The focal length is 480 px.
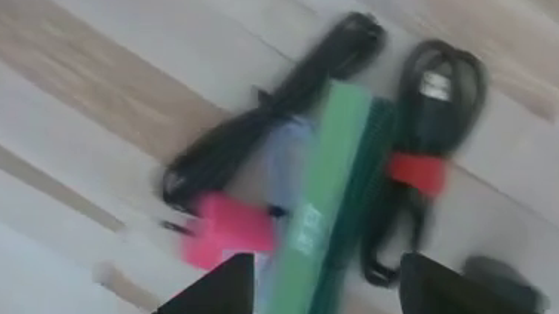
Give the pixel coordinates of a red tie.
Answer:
(415, 174)

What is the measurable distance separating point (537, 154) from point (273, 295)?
0.543 ft

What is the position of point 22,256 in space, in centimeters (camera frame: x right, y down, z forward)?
(-16.1, 6.3, 29.8)

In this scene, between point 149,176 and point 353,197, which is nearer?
point 353,197

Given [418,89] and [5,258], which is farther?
[5,258]

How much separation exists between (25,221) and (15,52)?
0.10 metres

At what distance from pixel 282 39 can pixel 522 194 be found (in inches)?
6.17

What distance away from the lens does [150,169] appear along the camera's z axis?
0.28 metres

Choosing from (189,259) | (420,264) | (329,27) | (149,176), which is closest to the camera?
(420,264)

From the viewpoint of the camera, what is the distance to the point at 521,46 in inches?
9.96

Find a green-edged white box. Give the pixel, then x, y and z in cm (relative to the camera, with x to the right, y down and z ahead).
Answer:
[318, 239], at (1.5, 3.3, 19.1)

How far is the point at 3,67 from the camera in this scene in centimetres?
28.5

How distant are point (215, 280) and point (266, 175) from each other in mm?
188

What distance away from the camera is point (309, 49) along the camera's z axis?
265mm

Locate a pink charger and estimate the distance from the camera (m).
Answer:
[230,233], 0.240 m

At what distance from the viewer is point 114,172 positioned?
28.5cm

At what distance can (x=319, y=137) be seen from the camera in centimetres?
18.7

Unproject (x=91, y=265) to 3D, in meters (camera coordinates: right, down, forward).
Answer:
(-0.117, 0.068, 0.294)

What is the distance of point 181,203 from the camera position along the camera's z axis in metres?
0.25

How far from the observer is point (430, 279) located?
3.48 inches
